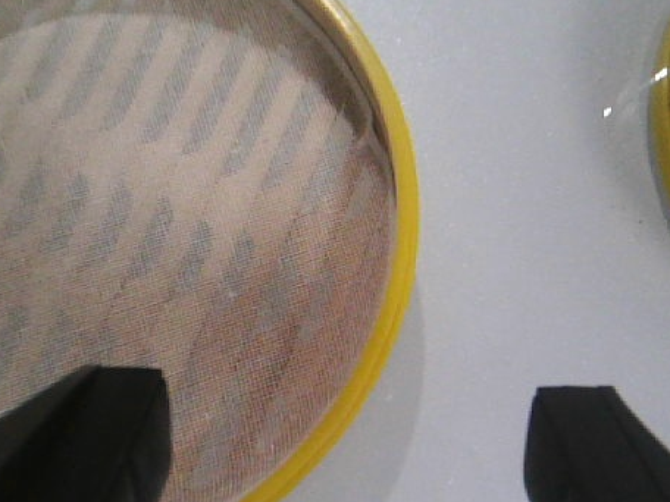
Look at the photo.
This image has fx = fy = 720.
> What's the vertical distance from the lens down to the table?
It's 277 mm up.
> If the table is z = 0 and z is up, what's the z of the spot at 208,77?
It's 25 mm up.
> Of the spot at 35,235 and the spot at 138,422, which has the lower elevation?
It's the spot at 35,235.
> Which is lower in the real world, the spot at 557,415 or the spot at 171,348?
The spot at 171,348 is lower.
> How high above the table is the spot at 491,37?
Its height is 0 mm.
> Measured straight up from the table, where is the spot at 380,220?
It's 33 mm up.
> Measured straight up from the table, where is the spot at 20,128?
It's 24 mm up.
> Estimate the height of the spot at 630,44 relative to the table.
It's 0 mm up.
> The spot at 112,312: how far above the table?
Its height is 22 mm.
